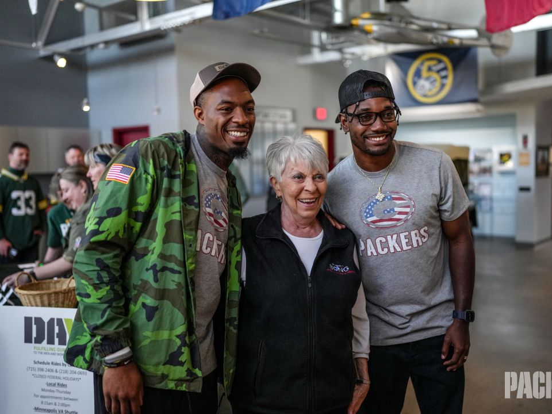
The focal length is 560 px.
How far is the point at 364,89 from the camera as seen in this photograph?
212 cm

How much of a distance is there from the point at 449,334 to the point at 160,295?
3.75ft

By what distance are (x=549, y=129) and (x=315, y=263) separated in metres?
12.2

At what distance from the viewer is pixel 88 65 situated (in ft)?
35.1

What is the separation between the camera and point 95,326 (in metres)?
1.67

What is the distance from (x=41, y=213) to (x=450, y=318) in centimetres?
521

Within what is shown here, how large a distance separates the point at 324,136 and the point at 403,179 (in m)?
10.4

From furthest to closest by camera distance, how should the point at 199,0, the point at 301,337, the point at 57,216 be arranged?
1. the point at 199,0
2. the point at 57,216
3. the point at 301,337

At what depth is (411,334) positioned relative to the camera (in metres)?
2.18

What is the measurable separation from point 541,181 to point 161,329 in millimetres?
12061

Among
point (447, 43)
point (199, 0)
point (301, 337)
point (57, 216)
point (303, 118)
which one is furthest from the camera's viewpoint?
point (303, 118)

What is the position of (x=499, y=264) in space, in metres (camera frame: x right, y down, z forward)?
(3.90, 1.00, 9.60)

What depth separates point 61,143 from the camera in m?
10.0

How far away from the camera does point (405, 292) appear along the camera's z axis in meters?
2.16

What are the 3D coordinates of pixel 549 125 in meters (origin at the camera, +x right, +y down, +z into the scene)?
(6.13, -1.82, 12.32)

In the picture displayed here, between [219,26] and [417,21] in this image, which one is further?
[219,26]

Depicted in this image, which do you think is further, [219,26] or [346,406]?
[219,26]

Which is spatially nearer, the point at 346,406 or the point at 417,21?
the point at 346,406

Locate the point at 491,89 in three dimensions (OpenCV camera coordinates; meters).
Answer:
(4.31, -2.34, 11.05)

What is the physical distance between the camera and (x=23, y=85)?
9.86 metres

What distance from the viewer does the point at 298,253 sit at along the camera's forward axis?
196 centimetres

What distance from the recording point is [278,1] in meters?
6.71

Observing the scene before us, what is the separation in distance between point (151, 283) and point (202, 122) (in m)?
0.59
